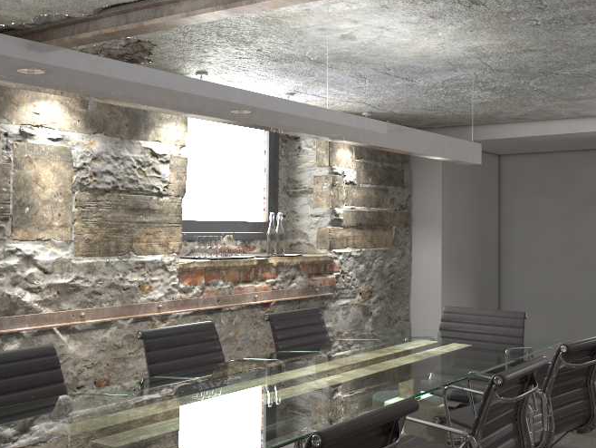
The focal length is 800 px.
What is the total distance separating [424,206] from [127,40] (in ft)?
12.7

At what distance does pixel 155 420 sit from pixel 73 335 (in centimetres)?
183

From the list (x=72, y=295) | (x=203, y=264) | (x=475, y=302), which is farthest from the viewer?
(x=475, y=302)

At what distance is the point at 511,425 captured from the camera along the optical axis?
9.47 ft

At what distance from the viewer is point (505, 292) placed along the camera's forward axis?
8102 millimetres

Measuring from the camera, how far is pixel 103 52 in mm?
4049

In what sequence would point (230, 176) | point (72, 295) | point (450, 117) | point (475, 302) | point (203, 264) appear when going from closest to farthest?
point (72, 295) → point (203, 264) → point (230, 176) → point (450, 117) → point (475, 302)

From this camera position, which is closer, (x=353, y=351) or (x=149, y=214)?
(x=353, y=351)

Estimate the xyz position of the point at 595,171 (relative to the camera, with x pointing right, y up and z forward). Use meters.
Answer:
(2.76, 0.49, 7.63)

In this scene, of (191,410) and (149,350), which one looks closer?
(191,410)

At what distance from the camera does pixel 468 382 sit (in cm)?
343

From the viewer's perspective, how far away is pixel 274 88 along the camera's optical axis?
16.6ft

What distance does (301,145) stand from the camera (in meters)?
6.18

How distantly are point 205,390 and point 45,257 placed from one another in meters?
1.45

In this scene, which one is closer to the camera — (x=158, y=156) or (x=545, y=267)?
(x=158, y=156)

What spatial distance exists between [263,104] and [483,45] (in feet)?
5.09

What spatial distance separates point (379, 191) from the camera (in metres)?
6.68

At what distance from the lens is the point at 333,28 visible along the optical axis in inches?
138

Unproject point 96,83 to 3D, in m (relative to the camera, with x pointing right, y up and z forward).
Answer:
(-0.55, 0.38, 2.14)

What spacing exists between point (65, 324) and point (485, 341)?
6.92ft

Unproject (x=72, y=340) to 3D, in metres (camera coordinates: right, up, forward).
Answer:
(-1.14, -0.59, 4.03)

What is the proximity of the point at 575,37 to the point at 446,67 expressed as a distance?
0.83m

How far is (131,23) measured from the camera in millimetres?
3190
